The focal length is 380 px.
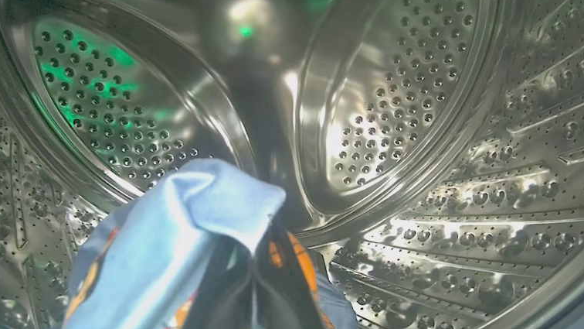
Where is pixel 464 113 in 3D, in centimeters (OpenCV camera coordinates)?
(18.9, -5.6, 43.0)

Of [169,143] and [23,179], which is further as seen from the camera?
[169,143]

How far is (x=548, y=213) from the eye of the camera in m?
0.31

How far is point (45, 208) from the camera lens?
1.129ft

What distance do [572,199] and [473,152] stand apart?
124mm

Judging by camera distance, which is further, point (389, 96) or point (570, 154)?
point (389, 96)

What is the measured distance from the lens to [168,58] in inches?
14.64

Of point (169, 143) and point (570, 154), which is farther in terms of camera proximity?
point (169, 143)

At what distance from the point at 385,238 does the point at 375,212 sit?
0.130ft

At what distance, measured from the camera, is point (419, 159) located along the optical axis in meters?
0.46

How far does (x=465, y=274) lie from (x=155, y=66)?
35.0 cm

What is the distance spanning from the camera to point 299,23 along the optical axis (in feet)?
1.21

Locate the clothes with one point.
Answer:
(140, 298)

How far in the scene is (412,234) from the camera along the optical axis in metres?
0.41

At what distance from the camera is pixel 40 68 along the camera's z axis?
14.73 inches

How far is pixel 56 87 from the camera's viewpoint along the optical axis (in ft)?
1.26

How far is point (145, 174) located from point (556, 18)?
1.412 feet

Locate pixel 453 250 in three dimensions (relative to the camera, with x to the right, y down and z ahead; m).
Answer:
(0.150, 0.080, 0.360)
